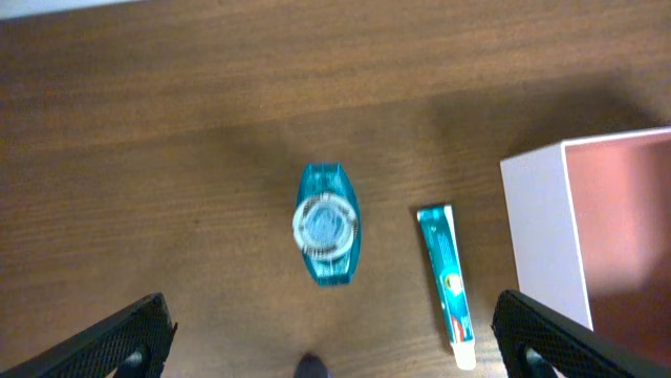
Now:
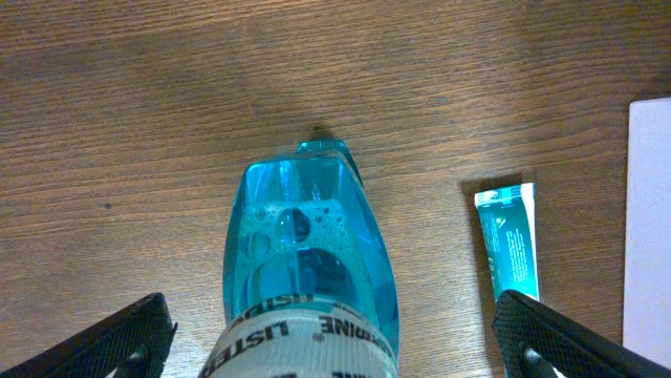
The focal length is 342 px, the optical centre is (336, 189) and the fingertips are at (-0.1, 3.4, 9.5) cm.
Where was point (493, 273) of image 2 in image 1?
[432, 262]
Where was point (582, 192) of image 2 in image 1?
[482, 213]
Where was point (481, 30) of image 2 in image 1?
[414, 124]
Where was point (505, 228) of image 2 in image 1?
[436, 233]
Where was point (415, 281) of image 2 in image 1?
[386, 271]
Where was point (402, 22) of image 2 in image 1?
[371, 120]
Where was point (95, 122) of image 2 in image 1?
[195, 172]
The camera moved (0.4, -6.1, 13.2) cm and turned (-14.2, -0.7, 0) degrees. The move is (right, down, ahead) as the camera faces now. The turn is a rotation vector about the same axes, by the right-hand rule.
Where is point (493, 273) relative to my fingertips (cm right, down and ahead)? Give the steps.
Match in image 1: (432, 262)
Lens distortion: small
Without the rotation = (432, 262) rotated by (14.2, 0.7, 0) degrees = (434, 176)
Disparity in y = 176 - 273 = -97 px
Pixels from centre = 176 - 189 = -13 px
Depth = (focal length * move down - pixels from centre * move ahead) / disparity = (342 * (-6.1) - (-13) * 13.2) / (-97) = (-2086.2 - (-171.6)) / (-97) = -1914.6 / (-97) = 19.7 cm
Right of the camera = (x - centre x) * depth / focal length = (493 - 336) * 19.7 / 342 = 9.0 cm
Down from the camera = (y - centre y) * depth / focal length = (273 - 189) * 19.7 / 342 = 4.8 cm
Offset = (right, down, depth) - fingertips = (9.0, 4.8, 19.7) - (-0.1, 3.4, 9.5) = (9.1, 1.4, 10.2) cm
Between the fingers? no
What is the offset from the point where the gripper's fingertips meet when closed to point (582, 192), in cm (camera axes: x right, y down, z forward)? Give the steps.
Match in image 1: (482, 213)
Lens distortion: small
Without the rotation = (482, 213) rotated by (14.2, 0.7, 0) degrees = (489, 127)
Disparity in x = 489 - 582 = -93 px
Pixels from centre = 489 - 336 = 153 px
Depth = (focal length * move right - pixels from centre * move ahead) / disparity = (342 * 0.4 - 153 * 13.2) / (-93) = (136.8 - 2019.6) / (-93) = -1882.8 / (-93) = 20.2 cm
Right of the camera ~ 14.7 cm
Down from the camera ~ 0.2 cm
Offset = (right, down, depth) - fingertips = (14.7, 0.2, 20.2) - (-0.1, 3.4, 9.5) = (14.8, -3.2, 10.7) cm
Between the fingers? no
